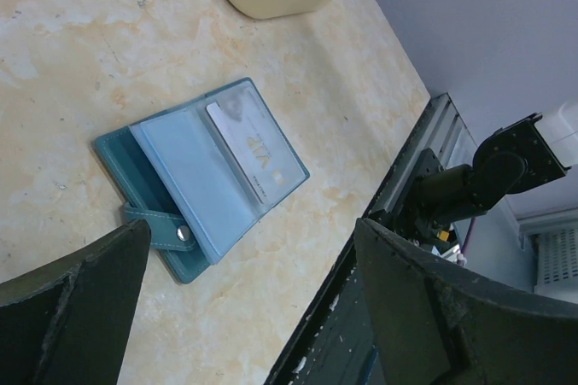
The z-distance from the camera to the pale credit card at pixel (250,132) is 29 cm.
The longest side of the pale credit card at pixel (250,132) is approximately 9 cm.
